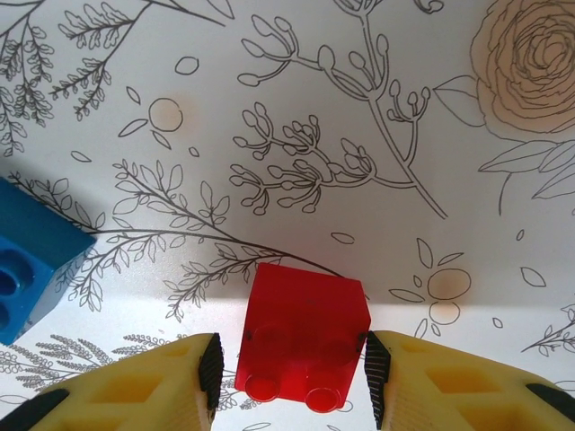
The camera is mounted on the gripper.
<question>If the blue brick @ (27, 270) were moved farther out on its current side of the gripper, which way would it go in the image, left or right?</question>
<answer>Left</answer>
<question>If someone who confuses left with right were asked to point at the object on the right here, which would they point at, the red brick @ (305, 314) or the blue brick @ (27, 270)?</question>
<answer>The blue brick</answer>
